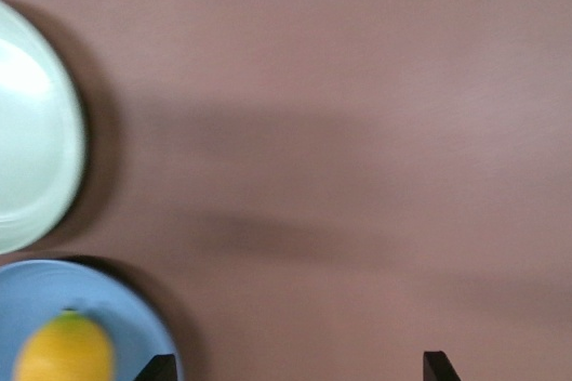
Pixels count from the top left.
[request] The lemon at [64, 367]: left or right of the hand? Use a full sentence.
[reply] Relative to my fingers, the lemon at [64, 367] is on my left.
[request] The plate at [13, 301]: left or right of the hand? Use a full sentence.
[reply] Relative to my fingers, the plate at [13, 301] is on my left.
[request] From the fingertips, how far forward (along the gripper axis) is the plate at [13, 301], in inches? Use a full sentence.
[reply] The gripper's remaining advance to be level with the plate at [13, 301] is 7.5in.
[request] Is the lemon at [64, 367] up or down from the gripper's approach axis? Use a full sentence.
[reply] To aim directly at the lemon at [64, 367], the end effector must shift, in its own frame, down.
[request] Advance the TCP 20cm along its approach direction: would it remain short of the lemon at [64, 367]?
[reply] no
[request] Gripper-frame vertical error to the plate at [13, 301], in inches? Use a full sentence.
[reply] The TCP, moving up or down in the end effector's frame to center on the plate at [13, 301], needs to go 1.8in down.
